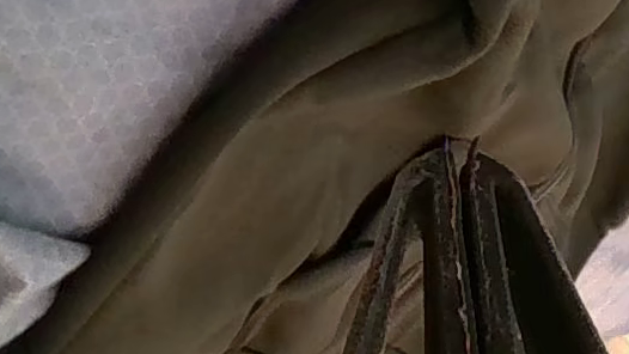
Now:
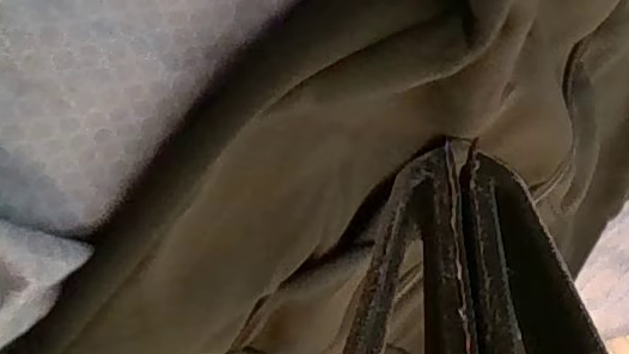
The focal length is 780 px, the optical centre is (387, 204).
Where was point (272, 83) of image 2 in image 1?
[271, 83]
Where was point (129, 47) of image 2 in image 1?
[128, 47]
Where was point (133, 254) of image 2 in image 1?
[131, 254]
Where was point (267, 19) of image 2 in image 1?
[266, 19]
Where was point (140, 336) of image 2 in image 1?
[138, 337]
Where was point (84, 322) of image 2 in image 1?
[81, 323]
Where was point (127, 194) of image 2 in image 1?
[125, 194]
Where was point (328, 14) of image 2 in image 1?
[328, 15]
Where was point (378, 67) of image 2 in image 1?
[378, 68]
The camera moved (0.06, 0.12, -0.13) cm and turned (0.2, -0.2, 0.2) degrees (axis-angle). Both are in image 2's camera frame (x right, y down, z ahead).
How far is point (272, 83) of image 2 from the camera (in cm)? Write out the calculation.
Match in image 1: (271, 83)
Lens distortion: small
Without the rotation = (271, 83) rotated by (-0.2, 0.2, -0.2) degrees = (273, 86)
Disparity in y = 86 - 83 = 3 px, too small to triangulate
Estimated depth ≈ 24.0 cm
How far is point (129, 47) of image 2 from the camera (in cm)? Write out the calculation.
Match in image 1: (128, 47)
Lens distortion: small
Without the rotation = (128, 47) rotated by (-0.2, 0.2, -0.2) degrees = (131, 51)
Disparity in y = 51 - 47 = 4 px, too small to triangulate
Estimated depth ≈ 21.0 cm
